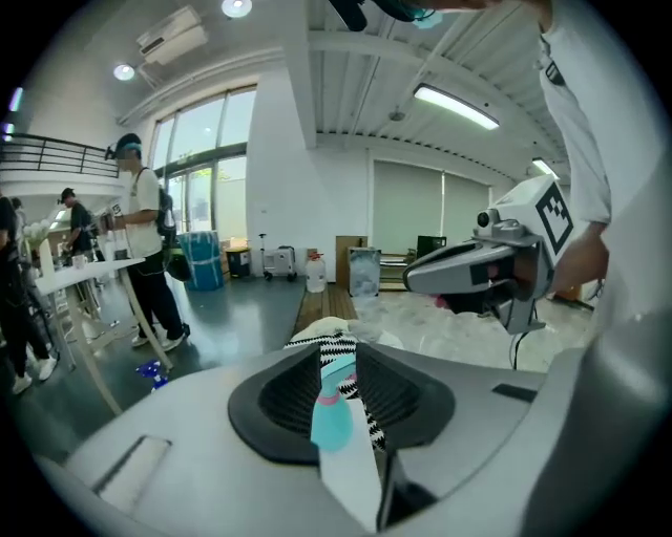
Query: Quick one: depth of the spot at pixel [254, 228]? [m] Digits only.
Result: 2.64
Query: Quick one: depth of the spot at pixel [439, 170]? [m] Digits only.
Result: 2.69
Query: Quick one: depth of the spot at pixel [314, 264]? [m] Digits only.
Result: 2.18
